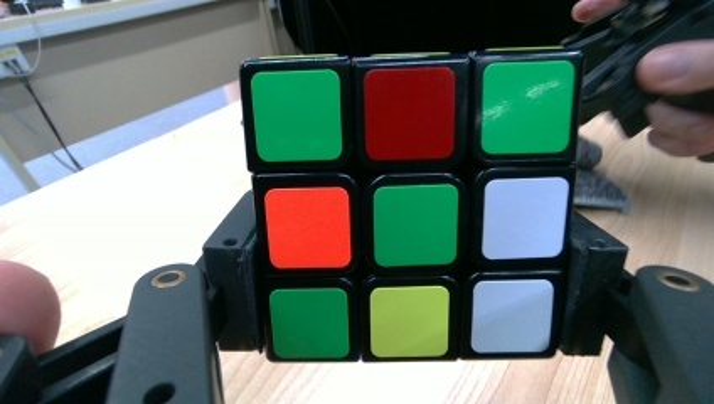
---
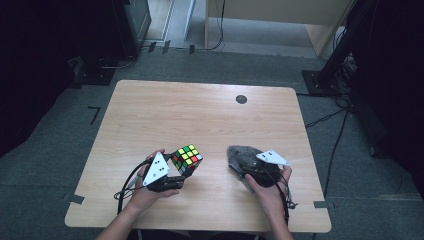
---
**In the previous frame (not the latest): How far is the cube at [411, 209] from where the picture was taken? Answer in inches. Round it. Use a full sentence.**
Along the camera's viewing axis, the cube at [411, 209] is 3 inches out.

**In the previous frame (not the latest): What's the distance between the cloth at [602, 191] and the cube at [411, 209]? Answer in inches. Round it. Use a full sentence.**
The estimated distance from the cube at [411, 209] to the cloth at [602, 191] is 11 inches.

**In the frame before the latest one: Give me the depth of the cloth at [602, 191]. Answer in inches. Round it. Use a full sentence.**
In camera coordinates, the cloth at [602, 191] has a depth of 11 inches.

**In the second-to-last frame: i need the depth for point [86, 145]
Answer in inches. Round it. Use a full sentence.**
The range from the camera to point [86, 145] is 53 inches.

